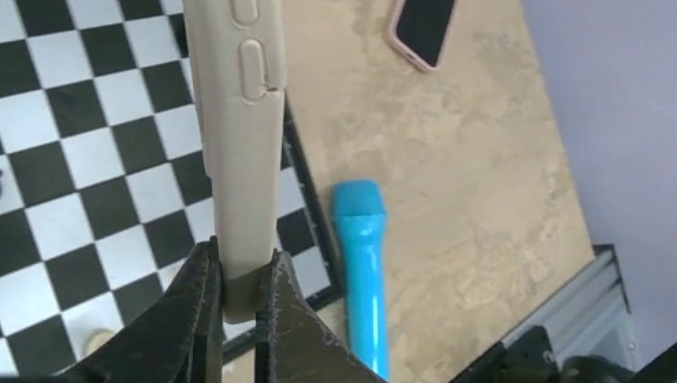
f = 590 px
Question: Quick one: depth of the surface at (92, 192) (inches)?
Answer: 15.2 in

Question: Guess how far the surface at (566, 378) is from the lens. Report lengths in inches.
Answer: 23.2 in

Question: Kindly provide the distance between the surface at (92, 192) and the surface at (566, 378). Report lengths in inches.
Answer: 18.3 in

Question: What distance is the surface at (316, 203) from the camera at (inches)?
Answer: 20.1 in

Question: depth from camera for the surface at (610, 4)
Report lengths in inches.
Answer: 29.0 in

